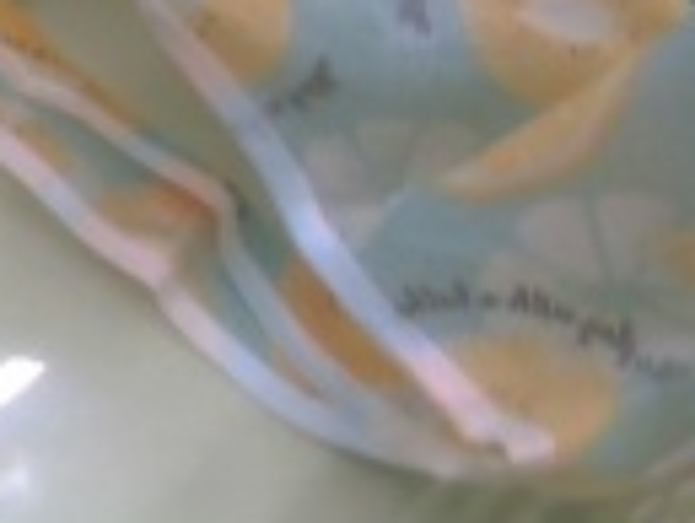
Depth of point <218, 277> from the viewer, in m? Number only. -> 0.26
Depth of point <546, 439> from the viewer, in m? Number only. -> 0.22
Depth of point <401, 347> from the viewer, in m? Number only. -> 0.23
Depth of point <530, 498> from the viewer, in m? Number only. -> 0.26
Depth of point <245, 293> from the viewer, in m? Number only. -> 0.26
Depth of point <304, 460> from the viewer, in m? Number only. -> 0.25
